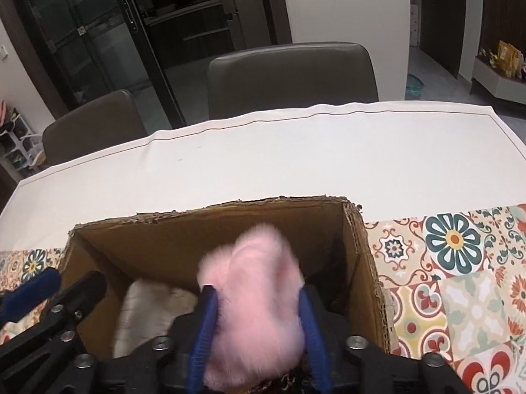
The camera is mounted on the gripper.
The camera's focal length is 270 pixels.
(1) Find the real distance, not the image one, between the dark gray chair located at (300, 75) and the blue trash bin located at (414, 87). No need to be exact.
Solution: 136 cm
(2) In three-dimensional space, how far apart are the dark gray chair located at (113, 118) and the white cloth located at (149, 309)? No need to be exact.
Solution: 54 cm
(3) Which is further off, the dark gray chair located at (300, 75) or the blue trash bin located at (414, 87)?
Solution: the blue trash bin
